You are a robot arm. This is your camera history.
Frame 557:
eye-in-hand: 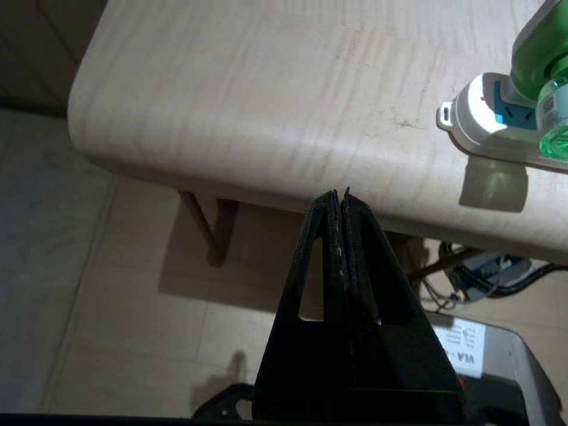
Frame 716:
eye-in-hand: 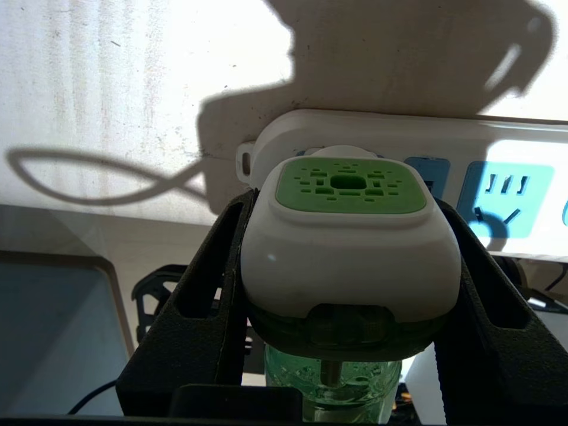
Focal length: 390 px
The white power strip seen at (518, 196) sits 162 mm from the camera.
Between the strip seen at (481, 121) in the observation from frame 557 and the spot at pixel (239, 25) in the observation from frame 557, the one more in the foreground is the strip seen at (481, 121) in the observation from frame 557.
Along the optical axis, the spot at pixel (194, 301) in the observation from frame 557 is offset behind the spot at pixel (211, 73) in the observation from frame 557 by 718 mm.
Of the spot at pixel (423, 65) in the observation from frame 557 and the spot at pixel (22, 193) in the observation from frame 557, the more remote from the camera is the spot at pixel (22, 193) in the observation from frame 557.
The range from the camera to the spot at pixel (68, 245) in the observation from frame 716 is 1223 mm.
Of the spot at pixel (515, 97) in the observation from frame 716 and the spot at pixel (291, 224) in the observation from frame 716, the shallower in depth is the spot at pixel (291, 224) in the observation from frame 716.
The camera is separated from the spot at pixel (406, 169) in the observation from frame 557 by 271 mm.
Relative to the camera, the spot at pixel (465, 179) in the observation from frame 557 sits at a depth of 274 mm.
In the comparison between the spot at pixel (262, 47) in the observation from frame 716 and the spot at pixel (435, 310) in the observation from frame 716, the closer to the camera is the spot at pixel (435, 310) in the observation from frame 716.
